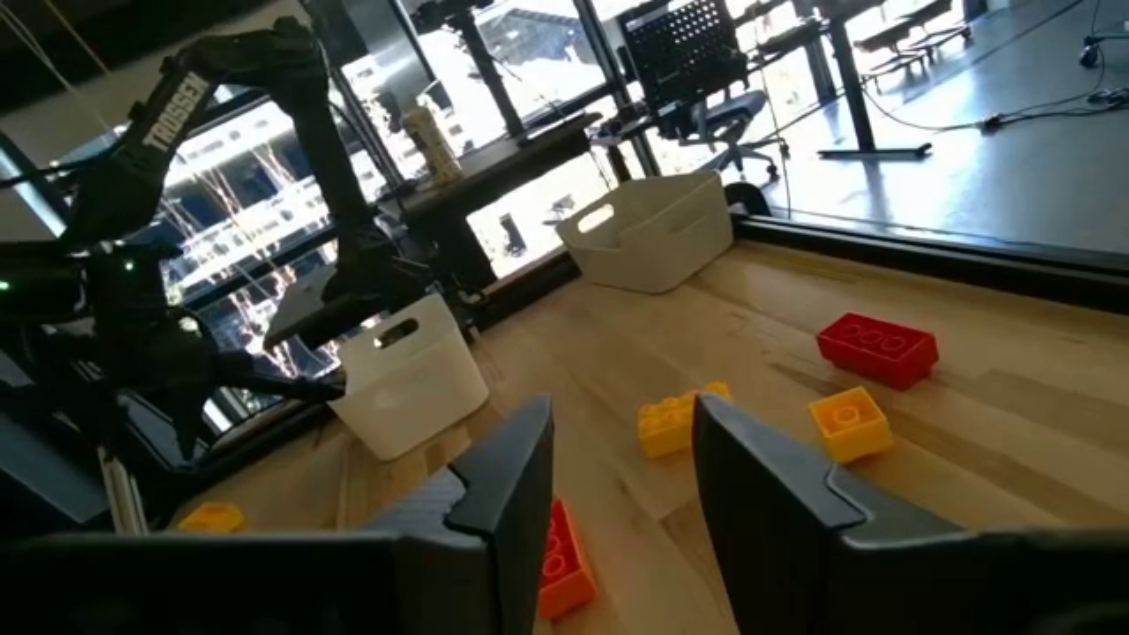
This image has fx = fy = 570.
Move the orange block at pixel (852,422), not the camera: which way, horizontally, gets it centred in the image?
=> left
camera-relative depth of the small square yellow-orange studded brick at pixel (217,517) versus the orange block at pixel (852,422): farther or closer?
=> farther
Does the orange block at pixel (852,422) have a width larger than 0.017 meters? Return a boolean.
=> true
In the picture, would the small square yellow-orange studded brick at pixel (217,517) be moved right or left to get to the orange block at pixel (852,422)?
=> right
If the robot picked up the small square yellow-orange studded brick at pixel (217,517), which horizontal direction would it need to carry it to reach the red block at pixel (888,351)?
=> right
